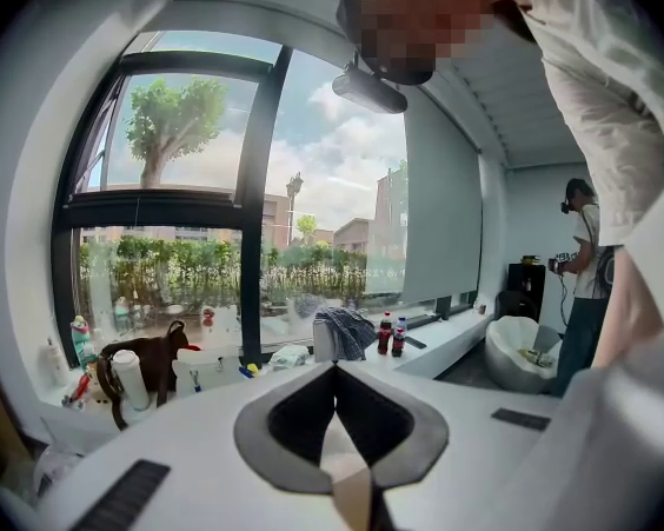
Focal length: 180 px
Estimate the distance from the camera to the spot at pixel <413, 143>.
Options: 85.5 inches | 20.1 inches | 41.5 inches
41.5 inches

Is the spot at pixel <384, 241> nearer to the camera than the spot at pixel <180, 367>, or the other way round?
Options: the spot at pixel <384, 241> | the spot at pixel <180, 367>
the spot at pixel <180, 367>

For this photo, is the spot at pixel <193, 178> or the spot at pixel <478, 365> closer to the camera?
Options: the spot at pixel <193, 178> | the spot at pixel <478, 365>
the spot at pixel <193, 178>

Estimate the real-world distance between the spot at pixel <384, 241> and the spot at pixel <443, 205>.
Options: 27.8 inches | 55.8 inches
27.8 inches

